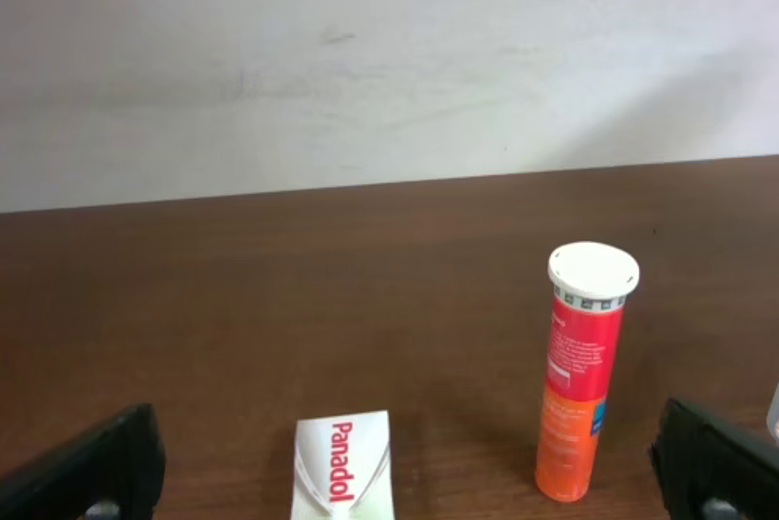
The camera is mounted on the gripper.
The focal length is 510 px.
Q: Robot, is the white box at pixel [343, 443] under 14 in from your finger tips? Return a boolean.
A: True
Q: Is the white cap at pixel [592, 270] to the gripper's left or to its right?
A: right
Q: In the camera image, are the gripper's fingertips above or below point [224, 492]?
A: Above
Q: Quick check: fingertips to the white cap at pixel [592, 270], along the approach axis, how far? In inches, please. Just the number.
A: 4.1
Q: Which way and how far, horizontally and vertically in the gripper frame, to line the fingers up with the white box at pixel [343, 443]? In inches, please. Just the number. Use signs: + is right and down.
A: (-1.4, 5.3)
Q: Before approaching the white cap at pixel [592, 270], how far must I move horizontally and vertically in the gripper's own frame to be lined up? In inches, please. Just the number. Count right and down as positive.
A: (2.8, 0.9)
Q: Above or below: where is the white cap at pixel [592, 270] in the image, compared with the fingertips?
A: Above
